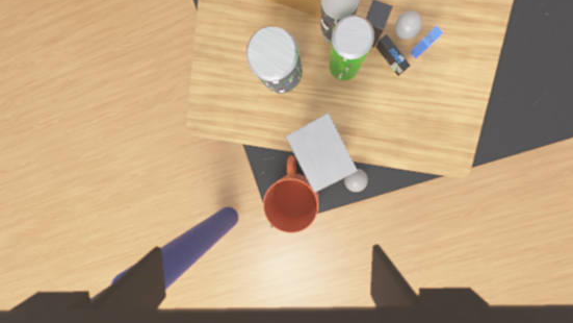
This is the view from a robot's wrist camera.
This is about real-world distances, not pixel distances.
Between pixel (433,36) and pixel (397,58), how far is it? About 5.5 cm
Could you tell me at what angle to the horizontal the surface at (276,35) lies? About 0 degrees
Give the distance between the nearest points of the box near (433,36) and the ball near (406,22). About 1.3 cm
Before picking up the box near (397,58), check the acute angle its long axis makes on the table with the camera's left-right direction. About 51 degrees
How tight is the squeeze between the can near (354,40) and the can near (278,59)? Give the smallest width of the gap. About 4.6 cm
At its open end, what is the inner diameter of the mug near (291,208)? About 8.4 cm
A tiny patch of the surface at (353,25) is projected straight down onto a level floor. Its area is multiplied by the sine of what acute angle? About 90 degrees
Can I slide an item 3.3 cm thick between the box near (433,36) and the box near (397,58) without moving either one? No
